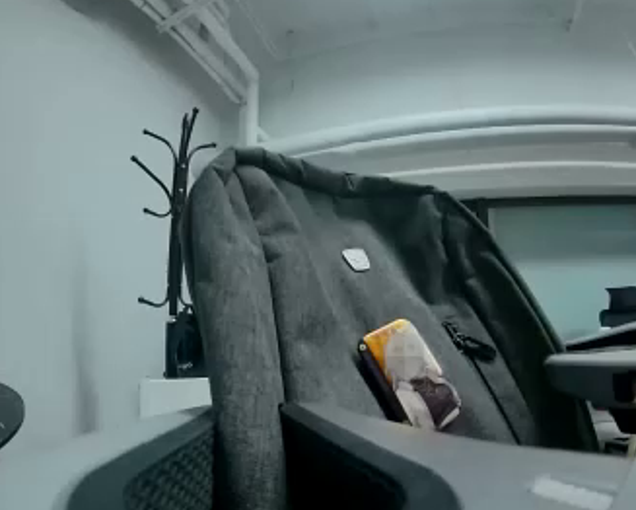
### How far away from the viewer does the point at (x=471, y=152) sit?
I'd estimate 2013 millimeters.

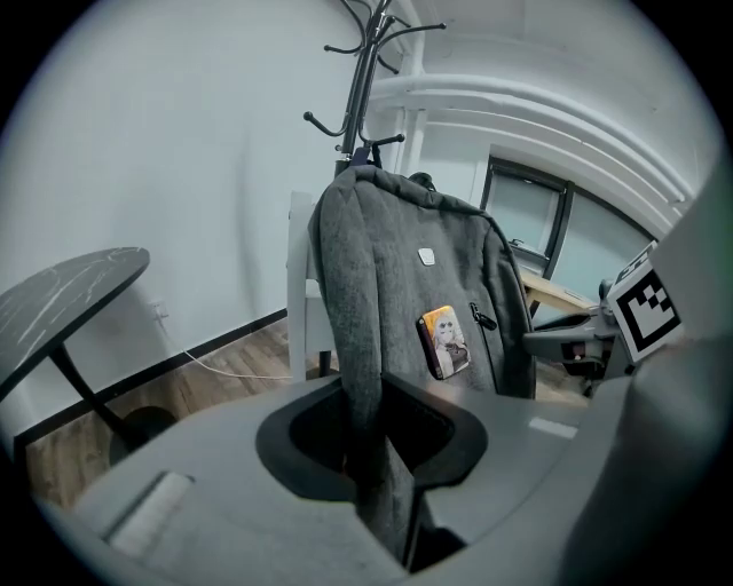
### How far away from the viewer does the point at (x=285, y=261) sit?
I'd estimate 1179 millimeters.

